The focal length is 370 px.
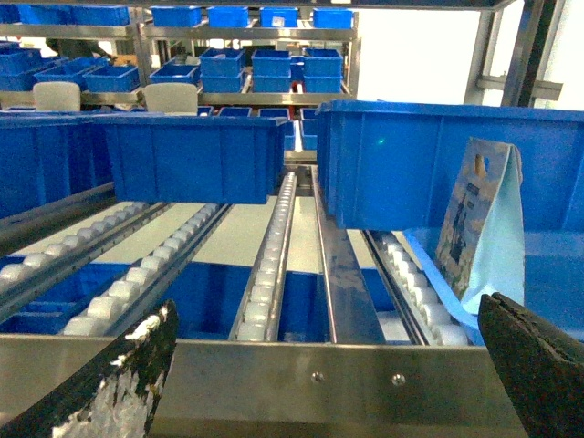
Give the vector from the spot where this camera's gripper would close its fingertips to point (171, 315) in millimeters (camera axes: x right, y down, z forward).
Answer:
(-42, 0, -5)

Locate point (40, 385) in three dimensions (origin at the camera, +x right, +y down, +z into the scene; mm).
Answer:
(-184, 113, 259)

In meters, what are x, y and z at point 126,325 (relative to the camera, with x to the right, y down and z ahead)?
(-0.177, 0.100, 0.371)

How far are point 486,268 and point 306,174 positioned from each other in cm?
85.5

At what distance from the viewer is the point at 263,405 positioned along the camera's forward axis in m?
0.258

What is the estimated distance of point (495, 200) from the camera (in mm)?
306

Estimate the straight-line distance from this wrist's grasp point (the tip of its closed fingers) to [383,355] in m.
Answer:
0.175

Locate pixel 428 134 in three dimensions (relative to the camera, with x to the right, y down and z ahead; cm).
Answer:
(16.3, -11.8, 46.5)

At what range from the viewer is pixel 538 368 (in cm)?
8.1

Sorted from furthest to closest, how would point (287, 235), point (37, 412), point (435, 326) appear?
1. point (287, 235)
2. point (435, 326)
3. point (37, 412)

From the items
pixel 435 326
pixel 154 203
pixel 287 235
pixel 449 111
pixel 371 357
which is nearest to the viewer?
pixel 371 357

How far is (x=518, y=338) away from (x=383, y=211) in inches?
16.63

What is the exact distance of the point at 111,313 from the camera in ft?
1.156

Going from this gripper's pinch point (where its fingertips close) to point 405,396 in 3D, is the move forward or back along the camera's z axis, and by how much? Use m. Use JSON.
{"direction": "forward", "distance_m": 0.158}

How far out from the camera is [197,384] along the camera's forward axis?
0.257 meters

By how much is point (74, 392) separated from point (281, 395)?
214mm

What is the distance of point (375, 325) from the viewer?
0.314 m

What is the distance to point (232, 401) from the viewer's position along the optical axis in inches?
10.17

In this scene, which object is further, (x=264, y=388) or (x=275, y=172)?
(x=275, y=172)

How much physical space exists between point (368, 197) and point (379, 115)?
107 mm

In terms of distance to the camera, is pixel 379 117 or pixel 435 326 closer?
pixel 435 326

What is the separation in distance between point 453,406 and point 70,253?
527mm

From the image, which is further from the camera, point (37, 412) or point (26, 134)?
point (26, 134)

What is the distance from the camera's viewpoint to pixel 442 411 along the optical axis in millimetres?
258

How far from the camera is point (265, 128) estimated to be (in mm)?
700

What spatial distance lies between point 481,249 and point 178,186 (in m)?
0.583

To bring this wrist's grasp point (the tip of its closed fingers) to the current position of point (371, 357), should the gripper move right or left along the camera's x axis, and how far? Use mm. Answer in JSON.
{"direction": "right", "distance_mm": 41}
